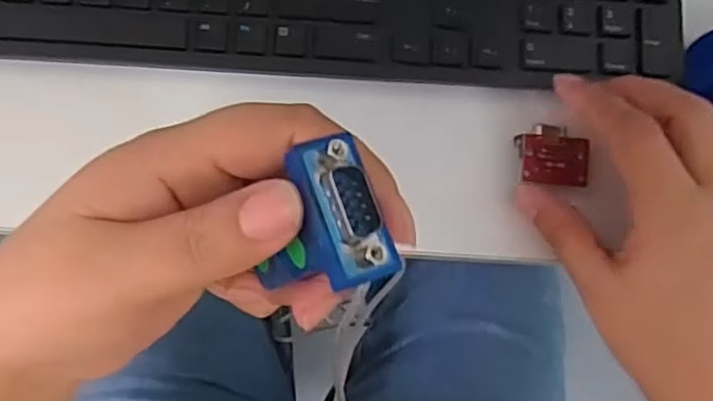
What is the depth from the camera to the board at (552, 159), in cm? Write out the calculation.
Opposite edges: (514, 143), (589, 143)
Actual size across the view: about 3.6 cm
Size in pixels = 589 - 514 = 75 px
Focal length: about 620 px
Depth = focal length * actual size / size in pixels = 620 * 3.6 / 75 = 29.8 cm
